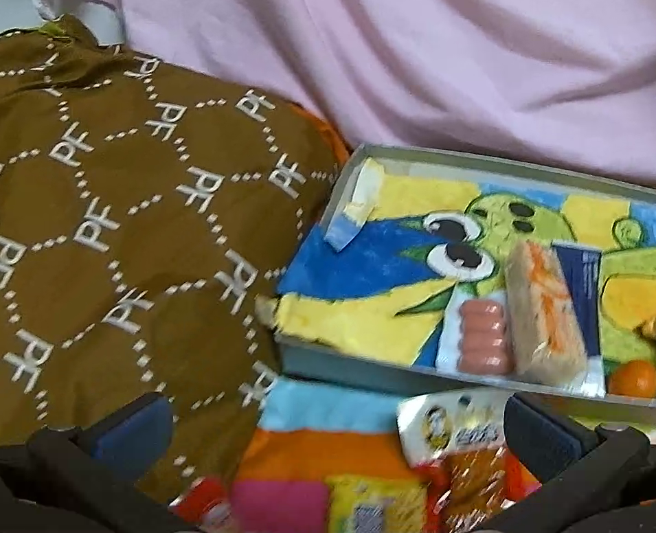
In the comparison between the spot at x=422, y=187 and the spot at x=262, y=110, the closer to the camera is the spot at x=262, y=110.
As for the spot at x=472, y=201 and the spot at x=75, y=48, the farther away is the spot at x=472, y=201.
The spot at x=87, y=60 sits 37 cm from the camera.
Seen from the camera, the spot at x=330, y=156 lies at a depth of 44 cm.
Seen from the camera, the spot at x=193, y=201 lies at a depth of 34 cm.
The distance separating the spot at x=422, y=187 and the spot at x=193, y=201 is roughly 23 cm.
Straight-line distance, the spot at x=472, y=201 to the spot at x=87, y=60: 37 cm.
